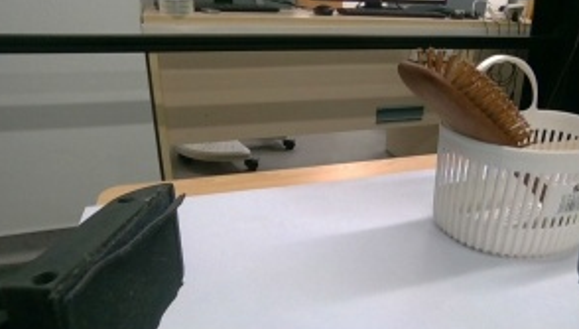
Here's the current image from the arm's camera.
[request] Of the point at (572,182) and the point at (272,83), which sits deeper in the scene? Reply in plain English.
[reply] Between the point at (572,182) and the point at (272,83), the more distant from the lens is the point at (272,83).
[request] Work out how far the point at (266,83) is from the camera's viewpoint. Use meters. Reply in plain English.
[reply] The point at (266,83) has a depth from the camera of 1.51 m.
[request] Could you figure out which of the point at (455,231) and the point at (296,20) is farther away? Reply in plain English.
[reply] Between the point at (455,231) and the point at (296,20), the more distant from the lens is the point at (296,20).
